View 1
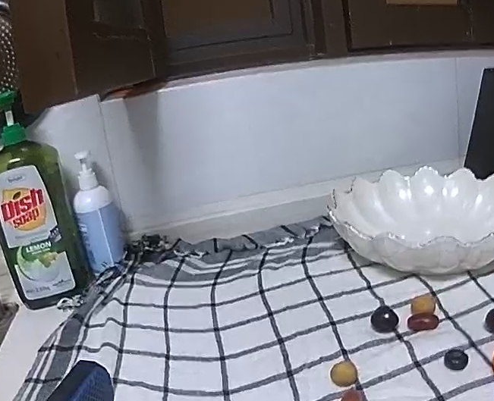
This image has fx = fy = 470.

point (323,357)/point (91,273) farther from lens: Point (91,273)
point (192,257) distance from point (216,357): 233 millimetres
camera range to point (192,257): 668 millimetres
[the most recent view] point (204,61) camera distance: 803 millimetres
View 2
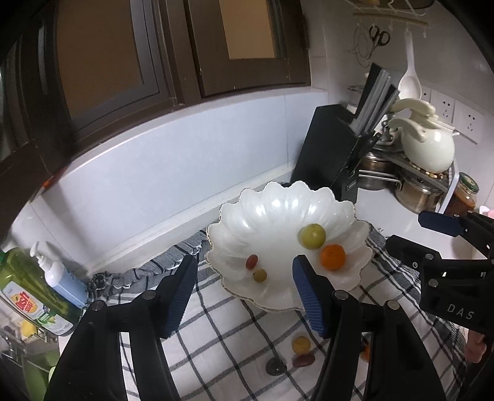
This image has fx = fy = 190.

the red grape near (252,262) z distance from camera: 324 millimetres
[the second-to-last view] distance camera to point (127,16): 599 millimetres
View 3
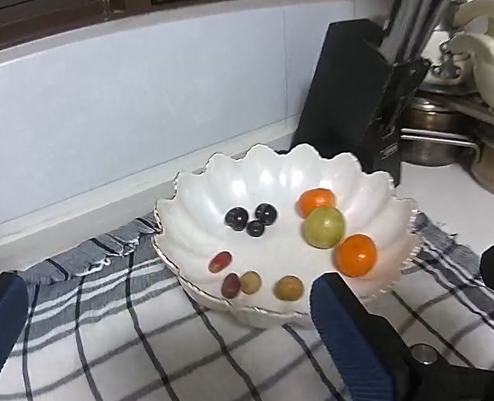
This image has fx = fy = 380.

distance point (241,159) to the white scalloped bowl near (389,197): 201 millimetres
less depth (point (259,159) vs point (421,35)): Point (421,35)
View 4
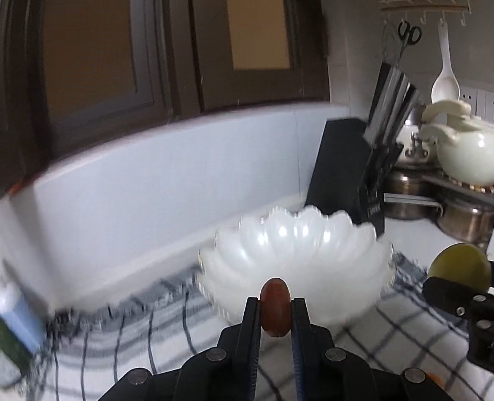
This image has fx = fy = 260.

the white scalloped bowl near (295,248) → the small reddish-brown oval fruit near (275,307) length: 350 millimetres
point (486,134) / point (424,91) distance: 201 millimetres
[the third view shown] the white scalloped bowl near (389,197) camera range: 428 millimetres
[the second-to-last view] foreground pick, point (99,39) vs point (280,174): Point (99,39)
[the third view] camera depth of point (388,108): 448 millimetres
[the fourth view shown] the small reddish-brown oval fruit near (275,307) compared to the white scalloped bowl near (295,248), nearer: The small reddish-brown oval fruit
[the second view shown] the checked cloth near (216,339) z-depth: 241 millimetres
